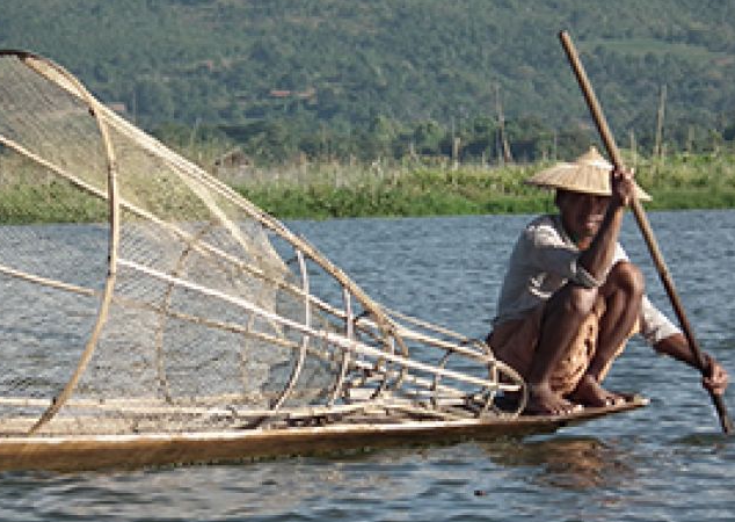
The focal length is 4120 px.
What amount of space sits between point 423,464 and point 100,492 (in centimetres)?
186

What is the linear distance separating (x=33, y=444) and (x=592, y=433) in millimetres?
3943

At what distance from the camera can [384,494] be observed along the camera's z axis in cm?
1626

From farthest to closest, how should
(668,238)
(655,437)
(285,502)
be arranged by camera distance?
(668,238) > (655,437) > (285,502)

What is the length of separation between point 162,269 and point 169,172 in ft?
2.22

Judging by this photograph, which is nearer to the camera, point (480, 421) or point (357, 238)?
point (480, 421)

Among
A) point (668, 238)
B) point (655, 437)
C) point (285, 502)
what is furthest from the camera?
point (668, 238)

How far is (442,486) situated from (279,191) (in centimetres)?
6132

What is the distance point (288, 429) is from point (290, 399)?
1.08m

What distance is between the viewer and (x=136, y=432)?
1699 centimetres

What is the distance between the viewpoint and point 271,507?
618 inches

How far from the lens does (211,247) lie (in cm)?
1754

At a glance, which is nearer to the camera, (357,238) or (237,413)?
(237,413)

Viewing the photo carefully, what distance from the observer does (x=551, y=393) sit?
59.3ft

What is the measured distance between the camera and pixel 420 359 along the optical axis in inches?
1056

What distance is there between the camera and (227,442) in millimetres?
16886

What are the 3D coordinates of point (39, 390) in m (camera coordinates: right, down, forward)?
(-1.58, 0.62, 19.83)

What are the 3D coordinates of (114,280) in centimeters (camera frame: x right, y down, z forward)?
(-96, 7, 1558)

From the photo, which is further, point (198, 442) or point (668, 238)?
point (668, 238)

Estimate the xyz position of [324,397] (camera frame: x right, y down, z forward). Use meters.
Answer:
(-0.19, 0.60, 18.19)

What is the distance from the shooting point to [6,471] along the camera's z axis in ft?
55.1

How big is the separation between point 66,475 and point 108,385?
1597 mm

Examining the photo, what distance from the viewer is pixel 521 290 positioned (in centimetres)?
1810
